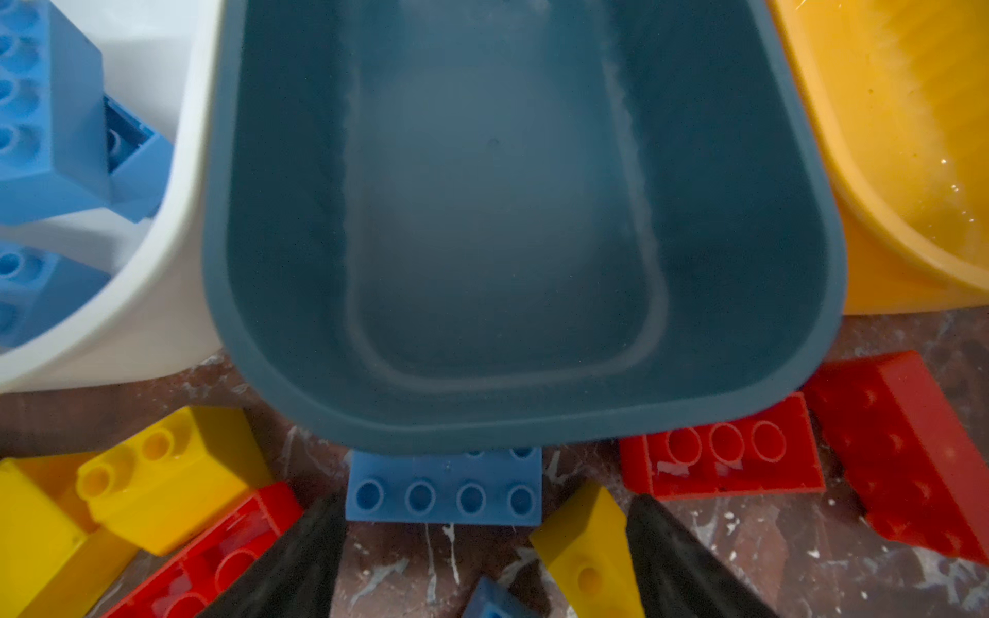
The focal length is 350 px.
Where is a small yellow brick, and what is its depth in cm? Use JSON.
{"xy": [578, 542], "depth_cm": 10.7}
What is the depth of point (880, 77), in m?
0.202
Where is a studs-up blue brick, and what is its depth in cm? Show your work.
Pixel: (486, 485)
Edge pixels: (348, 483), (541, 487)
Size in pixels = sqrt((541 - 348)**2 + (487 - 483)**2) = 193 px
True size ~ 6.4 cm
Depth = focal length * true size / size in pixels = 350 * 6.4 / 193 = 11.6 cm
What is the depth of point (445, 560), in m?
0.127
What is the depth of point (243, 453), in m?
0.120
